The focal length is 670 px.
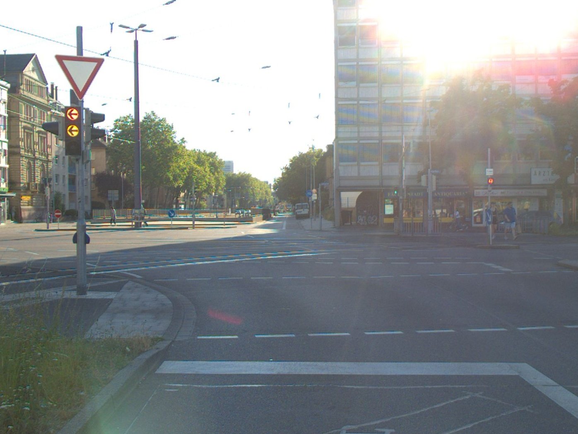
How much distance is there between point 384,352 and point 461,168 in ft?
161

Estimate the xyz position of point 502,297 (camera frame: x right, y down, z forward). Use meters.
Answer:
(3.67, 1.33, 11.47)

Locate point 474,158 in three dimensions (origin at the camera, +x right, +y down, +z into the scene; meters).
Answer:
(13.90, -4.15, 49.96)

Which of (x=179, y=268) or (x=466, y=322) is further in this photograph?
(x=179, y=268)

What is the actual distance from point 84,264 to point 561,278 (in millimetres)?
12237

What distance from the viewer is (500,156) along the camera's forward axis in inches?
2027

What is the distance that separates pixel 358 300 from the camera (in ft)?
37.2

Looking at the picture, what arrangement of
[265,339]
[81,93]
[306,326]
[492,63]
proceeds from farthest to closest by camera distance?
1. [492,63]
2. [81,93]
3. [306,326]
4. [265,339]

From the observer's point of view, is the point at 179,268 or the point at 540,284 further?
the point at 179,268

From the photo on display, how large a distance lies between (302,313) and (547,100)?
1954 inches

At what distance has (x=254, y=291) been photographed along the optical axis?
1227cm

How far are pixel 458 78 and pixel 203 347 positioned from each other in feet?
149

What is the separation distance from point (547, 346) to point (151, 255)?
16593mm

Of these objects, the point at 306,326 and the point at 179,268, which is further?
the point at 179,268

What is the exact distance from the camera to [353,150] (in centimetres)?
5514

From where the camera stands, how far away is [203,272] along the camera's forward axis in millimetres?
15862

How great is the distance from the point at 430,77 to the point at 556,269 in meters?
40.3

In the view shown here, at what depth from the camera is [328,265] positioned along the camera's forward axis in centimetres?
1803

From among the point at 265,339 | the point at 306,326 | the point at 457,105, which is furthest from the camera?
the point at 457,105

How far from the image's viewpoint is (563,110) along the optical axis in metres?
48.6

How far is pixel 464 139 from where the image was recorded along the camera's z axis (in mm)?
51124

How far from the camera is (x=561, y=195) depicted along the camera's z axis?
53.7 metres

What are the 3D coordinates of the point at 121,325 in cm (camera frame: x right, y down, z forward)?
(-214, 132, 860)
